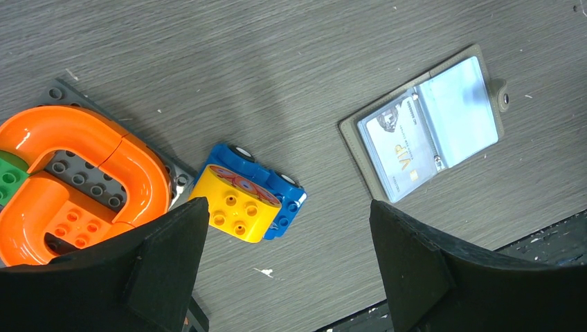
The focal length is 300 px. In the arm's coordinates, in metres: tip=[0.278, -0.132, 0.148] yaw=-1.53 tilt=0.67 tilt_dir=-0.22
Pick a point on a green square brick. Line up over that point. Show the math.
Green square brick: at (13, 165)
Going straight down, the gripper lands at: (261, 153)
Offset right in the image ≈ -0.181 m
Offset up in the image ≈ 0.004 m
Image right, in the arm's axes = (cos(yaw), sin(yaw)) = (cos(-1.53), sin(-1.53)) = (0.041, -0.999)
Image up, in the arm's axes = (-sin(yaw), cos(yaw)) = (0.999, 0.041)
Move = offset right · image right + offset up · image up = -0.181 · (0.041, -0.999) + 0.004 · (0.999, 0.041) = (-0.003, 0.181) m
Goal = tip + move = (0.278, -0.132) + (-0.003, 0.181) = (0.275, 0.049) m
Length of the move = √((-0.003)² + 0.181²) = 0.181 m
Lined up before the move (within 0.02 m)? 0.181 ≥ 0.02, so no
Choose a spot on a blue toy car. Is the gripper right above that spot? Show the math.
Blue toy car: at (229, 155)
Going straight down, the gripper lands at: (261, 153)
Offset right in the image ≈ -0.029 m
Offset up in the image ≈ 0.004 m
Image right, in the arm's axes = (cos(yaw), sin(yaw)) = (cos(-1.53), sin(-1.53)) = (0.041, -0.999)
Image up, in the arm's axes = (-sin(yaw), cos(yaw)) = (0.999, 0.041)
Move = offset right · image right + offset up · image up = -0.029 · (0.041, -0.999) + 0.004 · (0.999, 0.041) = (0.003, 0.029) m
Goal = tip + move = (0.278, -0.132) + (0.003, 0.029) = (0.281, -0.103) m
Length of the move = √(0.003² + 0.029²) = 0.029 m
Lined up (within 0.02 m)? 0.029 ≥ 0.02, so no
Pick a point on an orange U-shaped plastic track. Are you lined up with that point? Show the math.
Orange U-shaped plastic track: at (48, 207)
Going straight down, the gripper lands at: (261, 153)
Offset right in the image ≈ -0.166 m
Offset up in the image ≈ -0.030 m
Image right, in the arm's axes = (cos(yaw), sin(yaw)) = (cos(-1.53), sin(-1.53)) = (0.041, -0.999)
Image up, in the arm's axes = (-sin(yaw), cos(yaw)) = (0.999, 0.041)
Move = offset right · image right + offset up · image up = -0.166 · (0.041, -0.999) + (-0.030) · (0.999, 0.041) = (-0.037, 0.165) m
Goal = tip + move = (0.278, -0.132) + (-0.037, 0.165) = (0.241, 0.033) m
Length of the move = √((-0.037)² + 0.165²) = 0.169 m
Lined up (within 0.02 m)? 0.169 ≥ 0.02, so no
